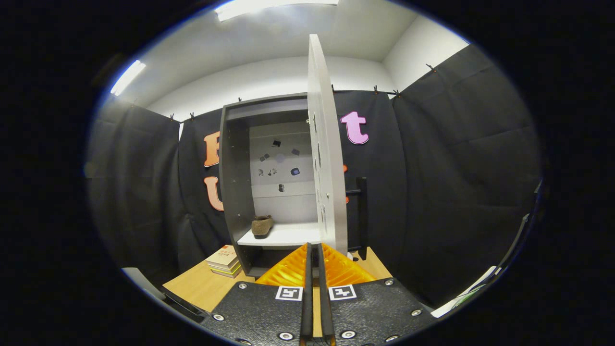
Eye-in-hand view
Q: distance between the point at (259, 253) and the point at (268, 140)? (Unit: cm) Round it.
About 69cm
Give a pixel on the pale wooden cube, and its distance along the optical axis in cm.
Not in the image
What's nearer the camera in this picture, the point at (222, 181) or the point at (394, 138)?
The point at (222, 181)
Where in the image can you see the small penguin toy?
Not visible
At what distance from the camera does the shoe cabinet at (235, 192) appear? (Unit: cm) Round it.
About 58cm
